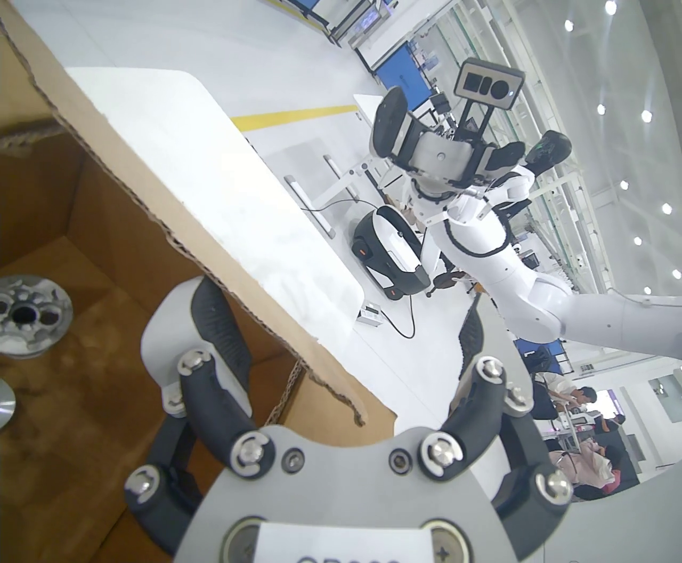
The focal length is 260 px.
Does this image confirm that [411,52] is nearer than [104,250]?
No

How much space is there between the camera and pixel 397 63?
5.115 m

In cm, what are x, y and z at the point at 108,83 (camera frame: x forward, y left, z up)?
(32.4, 33.6, 27.9)

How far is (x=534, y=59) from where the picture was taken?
484.8 cm

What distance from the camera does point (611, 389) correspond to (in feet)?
15.182

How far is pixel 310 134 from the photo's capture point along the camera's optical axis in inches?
88.41

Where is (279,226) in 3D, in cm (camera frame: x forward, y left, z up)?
(50.8, 13.5, 11.0)

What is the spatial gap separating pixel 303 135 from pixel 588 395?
513.5 centimetres

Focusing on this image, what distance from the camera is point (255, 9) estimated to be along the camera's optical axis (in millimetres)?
2363

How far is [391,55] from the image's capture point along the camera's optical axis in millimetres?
5043

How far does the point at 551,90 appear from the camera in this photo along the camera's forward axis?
5047mm

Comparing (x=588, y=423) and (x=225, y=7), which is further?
(x=588, y=423)

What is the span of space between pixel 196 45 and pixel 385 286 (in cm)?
204.0

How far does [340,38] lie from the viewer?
427.2 centimetres

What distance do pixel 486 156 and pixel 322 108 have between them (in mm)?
3051

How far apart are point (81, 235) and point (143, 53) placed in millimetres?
1649

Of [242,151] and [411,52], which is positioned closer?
[242,151]
